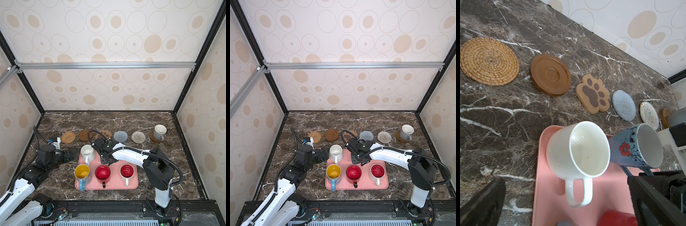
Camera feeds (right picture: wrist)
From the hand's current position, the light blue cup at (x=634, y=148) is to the right.
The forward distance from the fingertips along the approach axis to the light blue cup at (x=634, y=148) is 11.6 cm.
